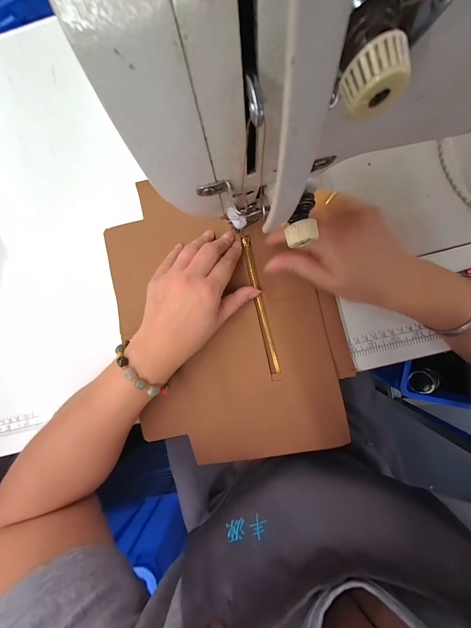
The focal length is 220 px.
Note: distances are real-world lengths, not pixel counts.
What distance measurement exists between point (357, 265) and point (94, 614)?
33.3cm

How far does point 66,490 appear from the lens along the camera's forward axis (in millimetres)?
214

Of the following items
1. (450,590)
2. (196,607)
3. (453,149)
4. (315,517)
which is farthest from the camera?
(453,149)

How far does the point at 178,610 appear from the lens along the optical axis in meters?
0.17

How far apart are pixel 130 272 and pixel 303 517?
0.32m

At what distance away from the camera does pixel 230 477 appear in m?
0.38

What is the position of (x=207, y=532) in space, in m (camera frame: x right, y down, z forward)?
(-0.027, 0.211, 0.217)

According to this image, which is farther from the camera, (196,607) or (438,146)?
(438,146)

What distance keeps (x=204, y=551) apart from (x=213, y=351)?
181 mm

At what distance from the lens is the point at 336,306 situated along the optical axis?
0.26m

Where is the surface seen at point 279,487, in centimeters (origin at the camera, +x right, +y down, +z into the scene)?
(4.7, 18.7, 24.1)

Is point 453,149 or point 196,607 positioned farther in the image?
point 453,149

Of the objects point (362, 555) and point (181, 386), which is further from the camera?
point (181, 386)

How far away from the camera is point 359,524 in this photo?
0.651ft

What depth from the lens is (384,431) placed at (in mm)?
433

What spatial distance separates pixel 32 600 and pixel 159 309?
230 mm

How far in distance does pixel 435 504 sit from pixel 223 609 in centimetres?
20.3

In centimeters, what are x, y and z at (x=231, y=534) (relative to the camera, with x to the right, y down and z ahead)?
(-0.4, 20.3, 20.6)

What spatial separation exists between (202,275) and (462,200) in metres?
0.30

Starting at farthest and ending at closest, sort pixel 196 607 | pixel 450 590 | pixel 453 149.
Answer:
1. pixel 453 149
2. pixel 196 607
3. pixel 450 590

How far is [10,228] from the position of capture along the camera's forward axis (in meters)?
0.31

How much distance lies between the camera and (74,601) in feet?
0.54

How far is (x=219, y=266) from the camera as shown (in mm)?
228
